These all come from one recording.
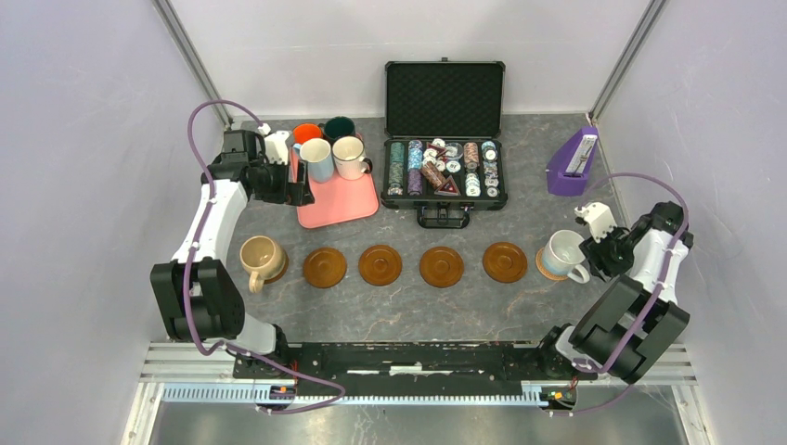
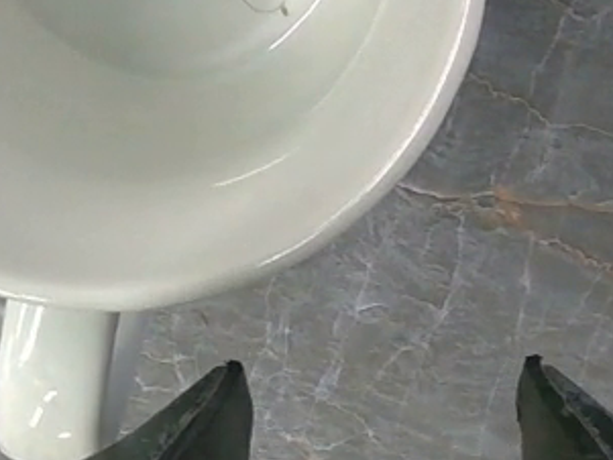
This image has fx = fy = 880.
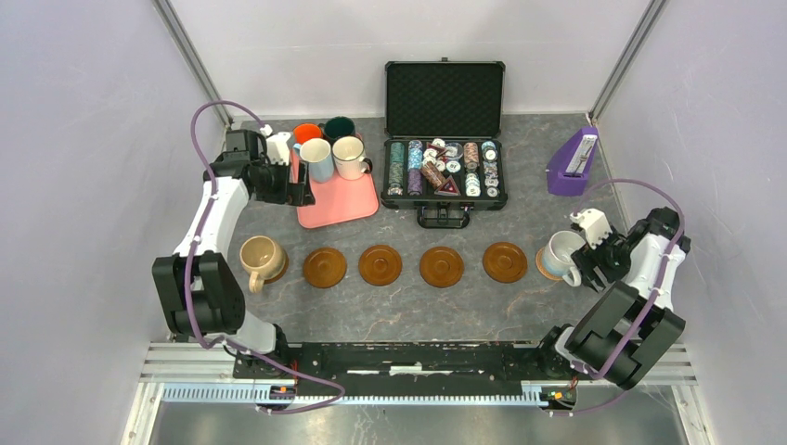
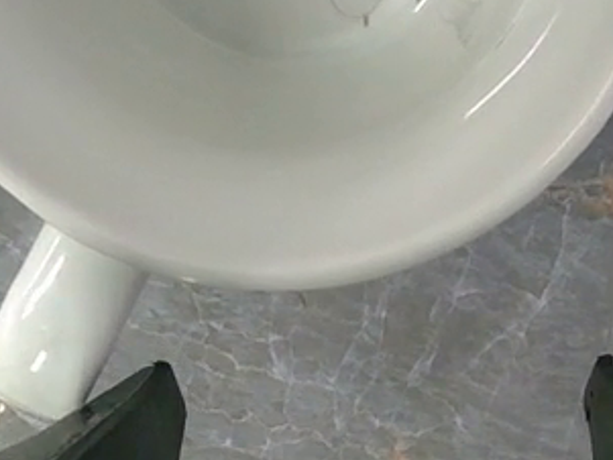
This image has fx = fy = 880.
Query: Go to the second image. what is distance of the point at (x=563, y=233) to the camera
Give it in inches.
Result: 8.4
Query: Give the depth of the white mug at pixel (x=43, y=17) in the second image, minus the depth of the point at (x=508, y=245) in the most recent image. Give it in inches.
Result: -1.2
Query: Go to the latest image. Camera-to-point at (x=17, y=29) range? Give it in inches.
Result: 4.3
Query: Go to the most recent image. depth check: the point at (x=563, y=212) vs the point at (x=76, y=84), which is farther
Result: point at (x=563, y=212)
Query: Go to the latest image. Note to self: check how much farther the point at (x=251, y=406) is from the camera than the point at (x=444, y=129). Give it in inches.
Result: 4.4
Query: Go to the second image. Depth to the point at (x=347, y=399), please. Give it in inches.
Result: 9.0
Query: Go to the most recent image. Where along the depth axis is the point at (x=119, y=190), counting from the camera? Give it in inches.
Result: 4.2
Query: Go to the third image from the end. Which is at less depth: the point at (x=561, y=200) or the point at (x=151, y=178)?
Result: point at (x=151, y=178)
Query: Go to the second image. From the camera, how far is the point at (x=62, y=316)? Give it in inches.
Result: 4.8
